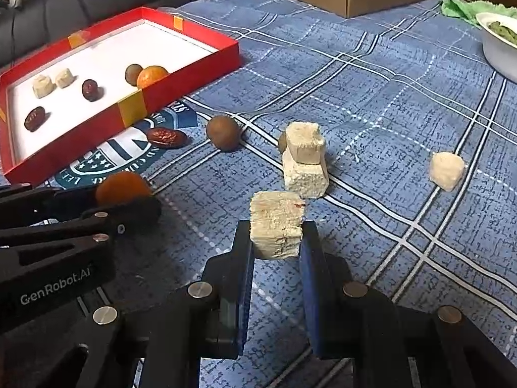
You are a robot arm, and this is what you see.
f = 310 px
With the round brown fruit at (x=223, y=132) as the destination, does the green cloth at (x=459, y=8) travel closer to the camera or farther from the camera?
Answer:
Closer
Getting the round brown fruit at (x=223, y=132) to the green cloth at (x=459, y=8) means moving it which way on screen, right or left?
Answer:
Right
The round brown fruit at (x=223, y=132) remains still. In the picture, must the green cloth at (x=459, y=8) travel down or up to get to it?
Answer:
Down
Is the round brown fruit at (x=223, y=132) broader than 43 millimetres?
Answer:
No
